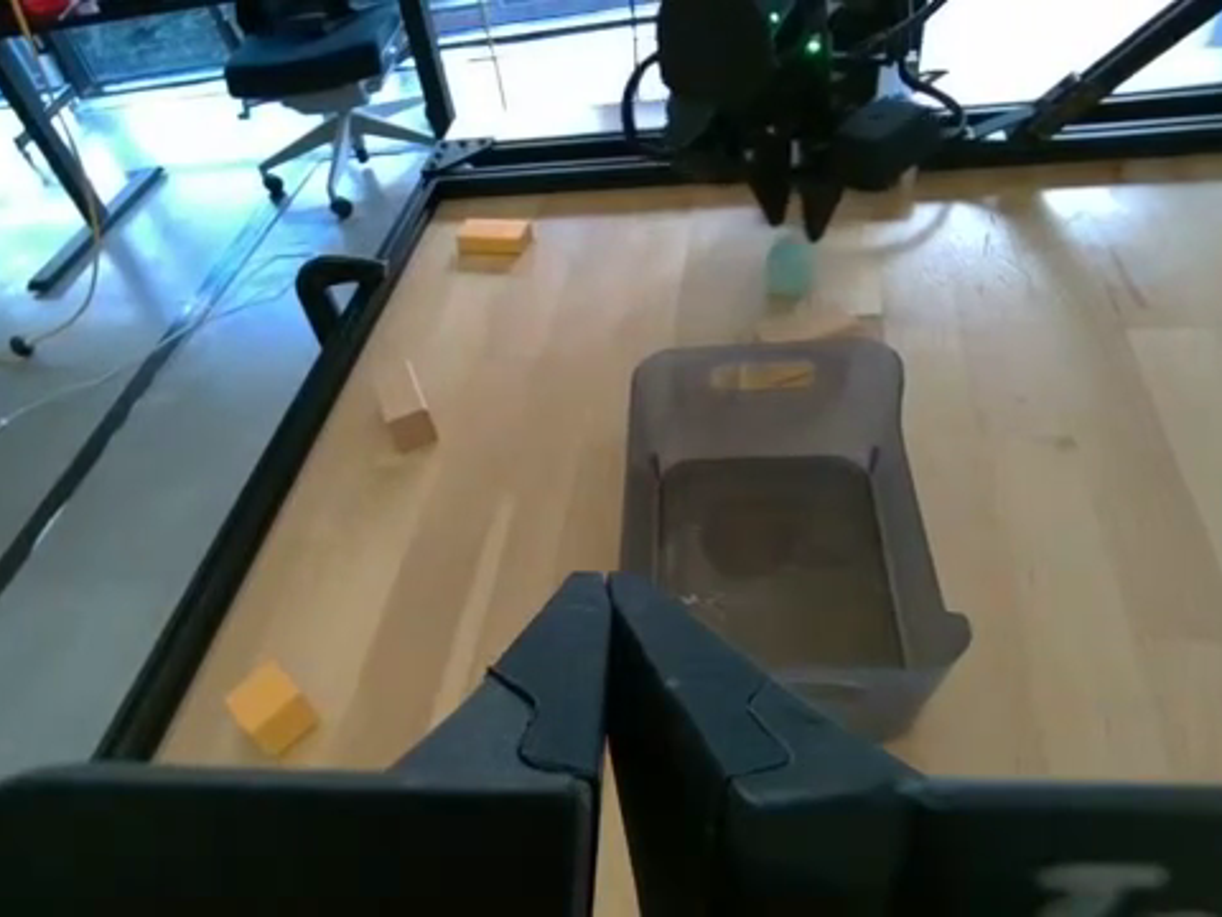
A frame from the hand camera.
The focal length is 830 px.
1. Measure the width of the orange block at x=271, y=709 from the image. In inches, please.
1.6
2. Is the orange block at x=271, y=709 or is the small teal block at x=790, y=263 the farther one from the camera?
small teal block
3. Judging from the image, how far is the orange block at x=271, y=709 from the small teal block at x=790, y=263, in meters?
0.479
